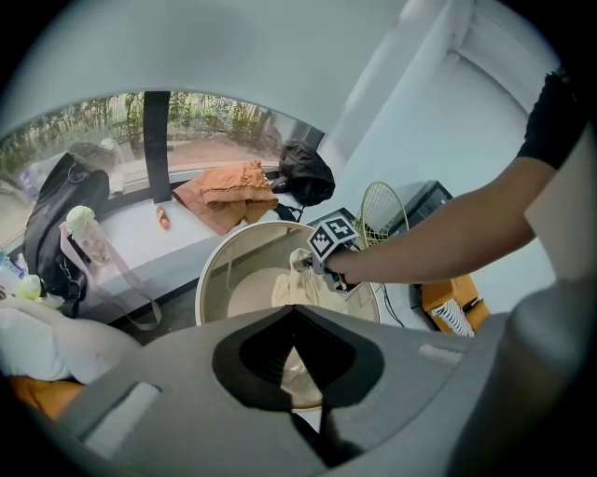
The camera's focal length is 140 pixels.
[request] How far is pixel (206, 257) from me, looking through this camera? Answer in inches.
[reply] about 19.5 inches
[request] How far is pixel (398, 155) from me, looking through this camera? Answer in inches.
[reply] about 50.2 inches
[request] How far is pixel (370, 286) from me, looking through this camera? Answer in inches.
[reply] about 20.2 inches
[request] How far is pixel (272, 217) from me, looking through this camera? Answer in inches.
[reply] about 26.1 inches
